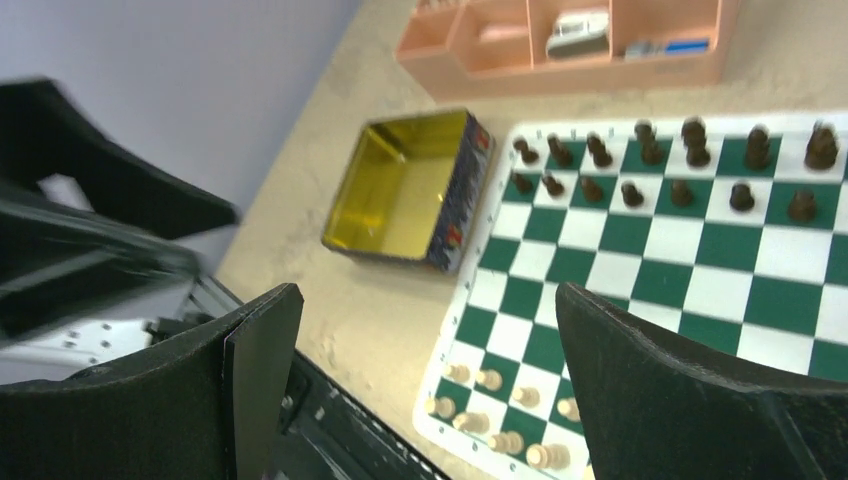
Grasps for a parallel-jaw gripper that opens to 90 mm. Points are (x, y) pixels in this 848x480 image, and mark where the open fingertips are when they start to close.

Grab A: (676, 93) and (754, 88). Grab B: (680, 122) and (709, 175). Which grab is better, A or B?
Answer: B

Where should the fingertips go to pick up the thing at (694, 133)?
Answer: [[673, 155], [718, 137]]

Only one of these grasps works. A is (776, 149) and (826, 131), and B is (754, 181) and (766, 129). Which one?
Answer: B

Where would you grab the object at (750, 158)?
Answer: [[733, 182], [784, 127]]

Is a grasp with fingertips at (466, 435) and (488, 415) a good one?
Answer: Yes

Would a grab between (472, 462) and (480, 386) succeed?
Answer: Yes

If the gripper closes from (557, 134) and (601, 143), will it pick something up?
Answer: No

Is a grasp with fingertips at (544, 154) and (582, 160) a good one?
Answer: Yes

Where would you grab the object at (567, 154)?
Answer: [[547, 167], [580, 145]]

